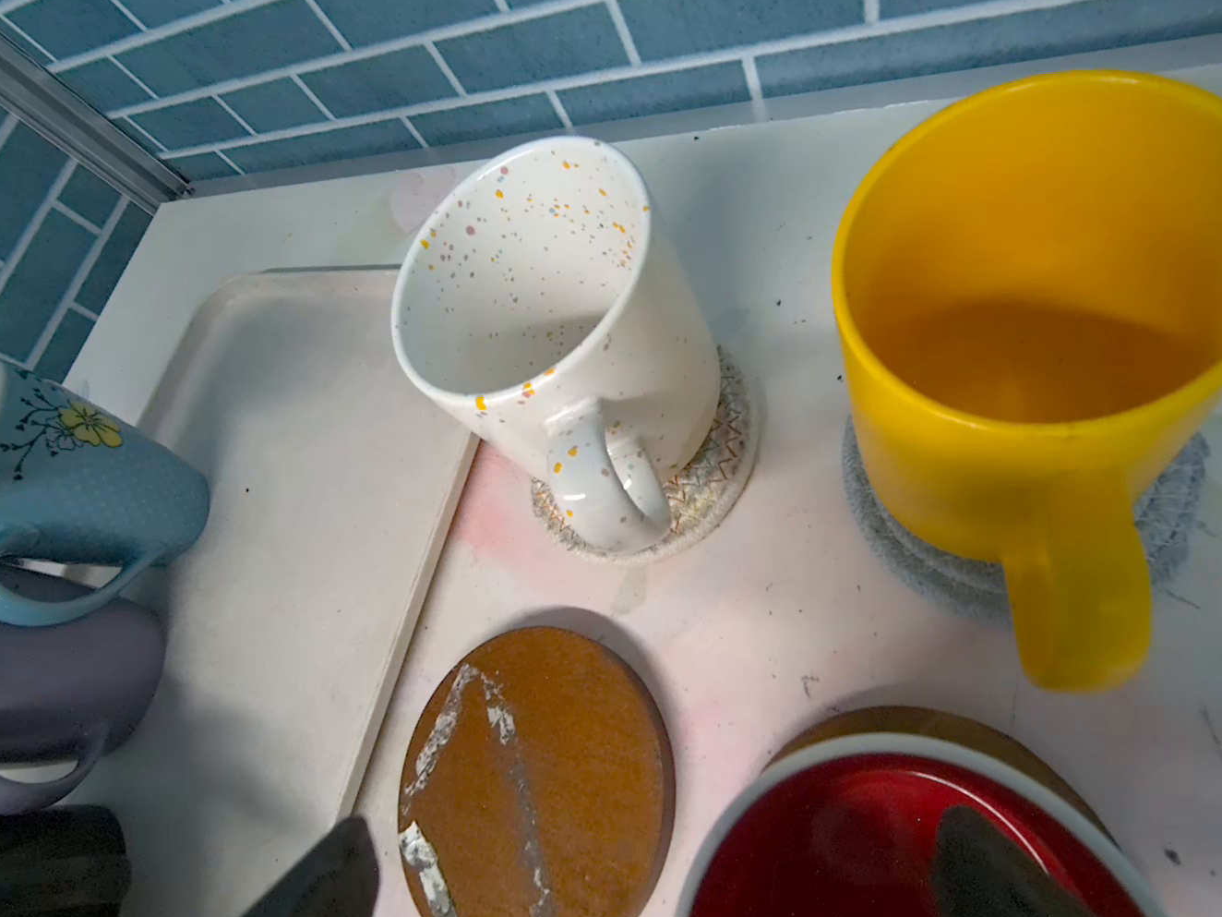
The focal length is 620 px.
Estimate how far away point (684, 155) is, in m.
0.32
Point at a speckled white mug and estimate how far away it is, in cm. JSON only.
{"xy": [549, 325], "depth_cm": 25.2}
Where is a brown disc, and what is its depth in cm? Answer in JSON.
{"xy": [536, 787], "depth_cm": 22.3}
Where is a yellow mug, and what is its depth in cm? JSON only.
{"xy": [1072, 244], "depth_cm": 15.9}
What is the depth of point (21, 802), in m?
0.25
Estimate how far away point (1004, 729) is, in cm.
18.8
